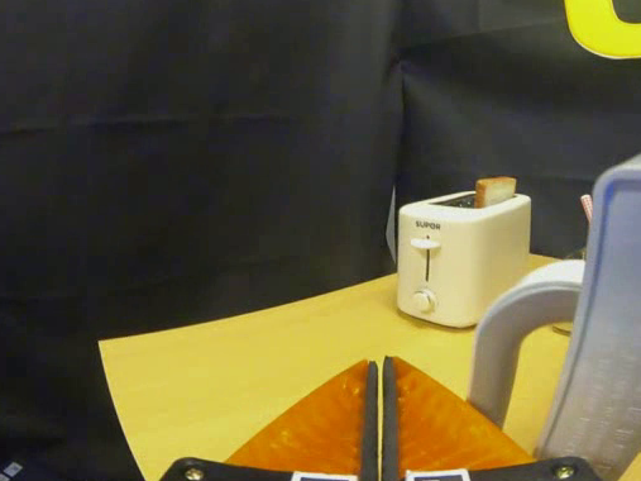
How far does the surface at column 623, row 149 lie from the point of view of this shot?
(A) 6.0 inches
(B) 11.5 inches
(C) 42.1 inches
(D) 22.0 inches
(D) 22.0 inches
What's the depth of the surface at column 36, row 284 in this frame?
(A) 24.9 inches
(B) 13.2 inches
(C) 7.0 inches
(A) 24.9 inches
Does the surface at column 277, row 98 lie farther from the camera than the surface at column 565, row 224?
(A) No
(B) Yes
(B) Yes
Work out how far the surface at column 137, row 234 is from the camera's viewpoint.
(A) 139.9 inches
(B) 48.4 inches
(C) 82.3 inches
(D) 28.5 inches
(D) 28.5 inches
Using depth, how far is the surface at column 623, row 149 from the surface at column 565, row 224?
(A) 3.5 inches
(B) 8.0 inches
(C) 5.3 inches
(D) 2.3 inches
(B) 8.0 inches
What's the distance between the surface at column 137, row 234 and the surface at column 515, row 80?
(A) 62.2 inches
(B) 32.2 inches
(B) 32.2 inches
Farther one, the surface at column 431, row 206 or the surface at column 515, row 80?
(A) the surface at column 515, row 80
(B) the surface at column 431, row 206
(A) the surface at column 515, row 80
